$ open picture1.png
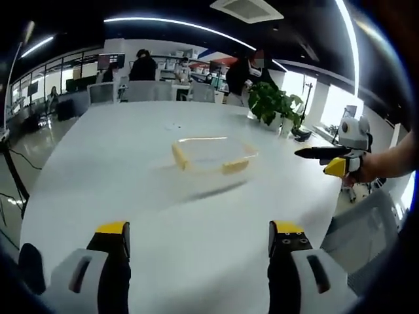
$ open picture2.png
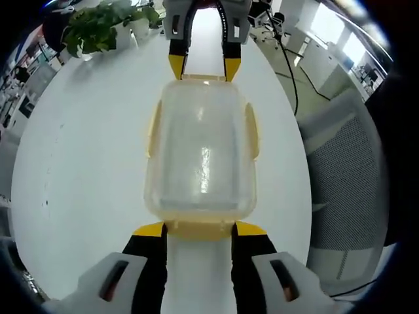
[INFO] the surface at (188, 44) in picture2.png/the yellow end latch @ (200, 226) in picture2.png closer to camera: yellow end latch @ (200, 226) in picture2.png
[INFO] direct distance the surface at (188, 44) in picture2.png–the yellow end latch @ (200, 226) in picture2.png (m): 0.205
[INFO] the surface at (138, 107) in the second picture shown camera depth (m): 0.243
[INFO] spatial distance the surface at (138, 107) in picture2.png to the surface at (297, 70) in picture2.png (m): 2.769
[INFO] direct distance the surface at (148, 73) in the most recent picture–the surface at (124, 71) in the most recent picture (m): 0.093
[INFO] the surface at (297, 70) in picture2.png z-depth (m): 1.723
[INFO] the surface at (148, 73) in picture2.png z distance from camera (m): 0.282
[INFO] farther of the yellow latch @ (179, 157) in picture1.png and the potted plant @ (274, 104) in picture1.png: potted plant
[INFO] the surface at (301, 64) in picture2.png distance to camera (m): 1.754
